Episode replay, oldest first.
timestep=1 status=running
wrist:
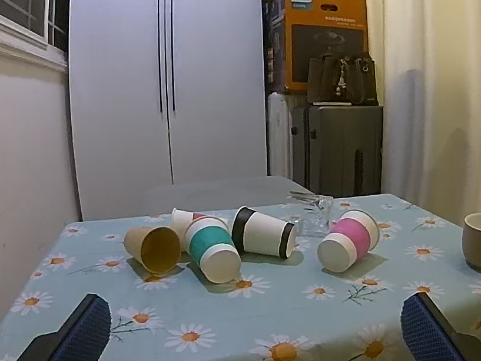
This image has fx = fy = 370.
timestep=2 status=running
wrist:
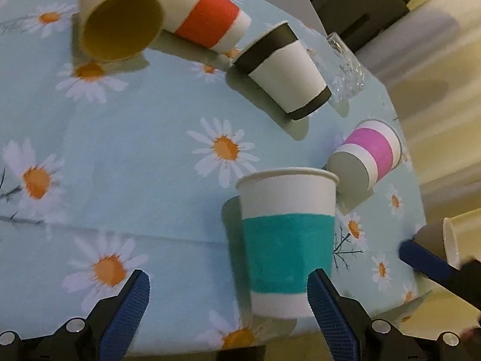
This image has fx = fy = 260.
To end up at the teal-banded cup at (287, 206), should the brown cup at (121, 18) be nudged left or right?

Right

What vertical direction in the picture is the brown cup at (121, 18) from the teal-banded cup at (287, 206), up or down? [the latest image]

Up

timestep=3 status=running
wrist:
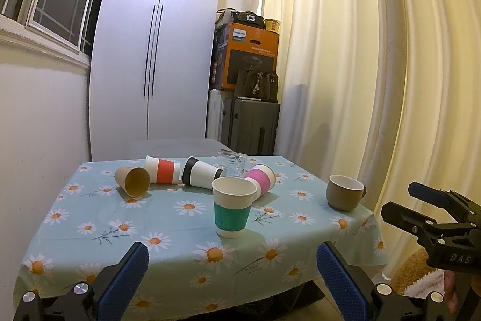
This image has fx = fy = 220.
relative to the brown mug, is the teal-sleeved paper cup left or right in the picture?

Left

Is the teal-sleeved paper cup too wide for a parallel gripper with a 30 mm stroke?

Yes

